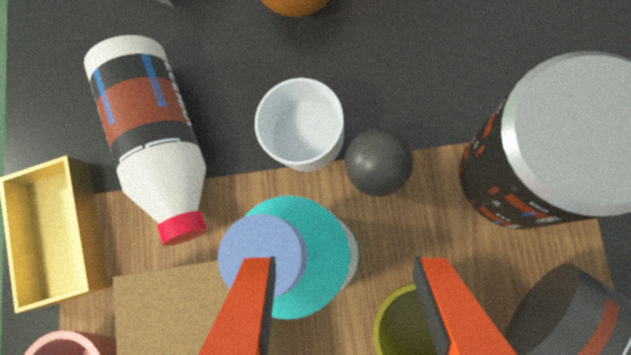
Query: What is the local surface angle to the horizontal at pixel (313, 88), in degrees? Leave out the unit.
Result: 86
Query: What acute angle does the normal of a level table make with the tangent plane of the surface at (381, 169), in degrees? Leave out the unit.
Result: 67
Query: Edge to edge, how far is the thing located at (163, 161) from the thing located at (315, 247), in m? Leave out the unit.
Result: 0.048
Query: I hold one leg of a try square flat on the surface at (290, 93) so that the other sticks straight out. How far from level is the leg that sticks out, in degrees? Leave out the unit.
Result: 4
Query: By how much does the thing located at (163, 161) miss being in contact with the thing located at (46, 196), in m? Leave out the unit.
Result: 0.040
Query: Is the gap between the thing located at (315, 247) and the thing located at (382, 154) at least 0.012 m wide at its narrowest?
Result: Yes
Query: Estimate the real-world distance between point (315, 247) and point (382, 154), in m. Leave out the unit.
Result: 0.105
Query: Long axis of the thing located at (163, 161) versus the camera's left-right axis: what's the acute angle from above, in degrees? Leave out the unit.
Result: 67
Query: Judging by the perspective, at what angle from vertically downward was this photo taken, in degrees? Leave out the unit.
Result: 13
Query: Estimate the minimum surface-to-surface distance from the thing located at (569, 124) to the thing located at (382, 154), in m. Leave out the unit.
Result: 0.032
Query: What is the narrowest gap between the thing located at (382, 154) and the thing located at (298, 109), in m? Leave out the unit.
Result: 0.007
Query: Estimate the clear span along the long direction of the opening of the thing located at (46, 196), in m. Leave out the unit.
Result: 0.096
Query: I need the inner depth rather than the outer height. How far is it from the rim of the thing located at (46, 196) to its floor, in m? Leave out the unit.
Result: 0.022
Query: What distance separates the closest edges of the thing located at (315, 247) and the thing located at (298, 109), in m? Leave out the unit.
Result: 0.030
